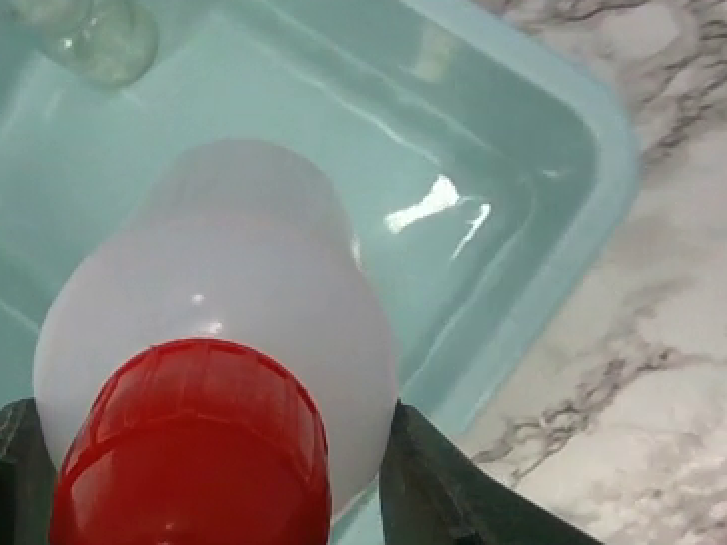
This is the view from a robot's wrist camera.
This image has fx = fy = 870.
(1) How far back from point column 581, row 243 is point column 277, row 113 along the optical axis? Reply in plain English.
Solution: It's 0.15 metres farther away.
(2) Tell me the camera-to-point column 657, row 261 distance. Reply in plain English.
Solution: I'd estimate 0.40 metres.
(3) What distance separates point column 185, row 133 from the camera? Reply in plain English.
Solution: The depth is 0.42 metres.
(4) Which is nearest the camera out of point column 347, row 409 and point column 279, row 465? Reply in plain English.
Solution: Point column 279, row 465 is the nearer one.
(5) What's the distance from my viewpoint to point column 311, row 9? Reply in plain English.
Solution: Roughly 0.34 metres.
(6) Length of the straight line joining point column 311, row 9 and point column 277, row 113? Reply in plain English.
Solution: It's about 0.08 metres.
